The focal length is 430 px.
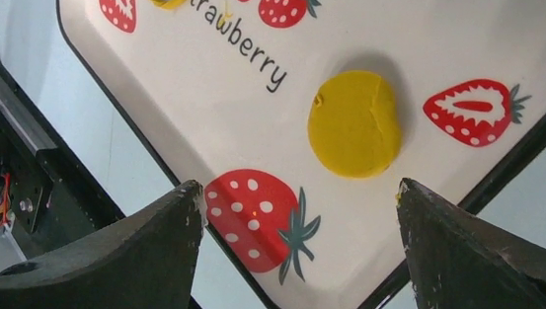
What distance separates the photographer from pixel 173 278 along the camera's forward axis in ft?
0.383

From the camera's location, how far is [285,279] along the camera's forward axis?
25.5 centimetres

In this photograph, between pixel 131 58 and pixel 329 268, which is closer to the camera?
pixel 329 268

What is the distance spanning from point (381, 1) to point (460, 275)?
156 mm

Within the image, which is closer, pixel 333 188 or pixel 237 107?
pixel 333 188

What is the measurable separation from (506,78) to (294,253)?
0.149m

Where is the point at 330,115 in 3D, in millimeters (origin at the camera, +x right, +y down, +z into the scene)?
(30, -20, 216)

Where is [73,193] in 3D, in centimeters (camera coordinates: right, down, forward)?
(-18.6, 3.7, 41.3)

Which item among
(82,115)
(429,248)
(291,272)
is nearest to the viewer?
(429,248)

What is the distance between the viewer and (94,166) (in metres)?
0.389

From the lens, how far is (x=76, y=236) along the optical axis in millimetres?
413

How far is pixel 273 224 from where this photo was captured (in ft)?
0.860

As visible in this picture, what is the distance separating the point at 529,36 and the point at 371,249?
0.126 m

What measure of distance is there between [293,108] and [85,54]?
0.202 m

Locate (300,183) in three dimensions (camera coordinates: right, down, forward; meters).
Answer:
(0.017, 0.016, 0.247)

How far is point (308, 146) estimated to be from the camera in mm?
241

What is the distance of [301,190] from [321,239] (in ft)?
0.098

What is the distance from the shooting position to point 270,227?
26.4 cm

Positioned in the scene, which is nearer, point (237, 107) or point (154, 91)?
point (237, 107)

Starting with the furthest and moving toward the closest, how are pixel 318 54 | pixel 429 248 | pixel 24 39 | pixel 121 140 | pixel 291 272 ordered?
pixel 24 39 → pixel 121 140 → pixel 291 272 → pixel 318 54 → pixel 429 248

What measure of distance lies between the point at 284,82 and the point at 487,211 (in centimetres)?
12.8

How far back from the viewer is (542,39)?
0.164 meters

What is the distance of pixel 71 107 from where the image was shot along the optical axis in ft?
1.325
